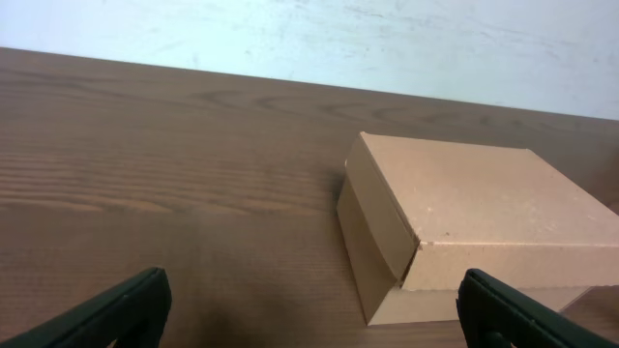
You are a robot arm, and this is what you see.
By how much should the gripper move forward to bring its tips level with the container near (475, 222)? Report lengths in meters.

0.102 m ahead.

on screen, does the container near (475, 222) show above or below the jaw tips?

The container near (475, 222) appears above the jaw tips in the shot.

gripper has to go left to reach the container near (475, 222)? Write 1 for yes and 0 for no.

0

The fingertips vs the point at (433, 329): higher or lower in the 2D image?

The fingertips are higher in the 2D image.

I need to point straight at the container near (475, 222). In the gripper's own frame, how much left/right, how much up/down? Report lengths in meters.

Go 0.109 m right and 0.048 m down.

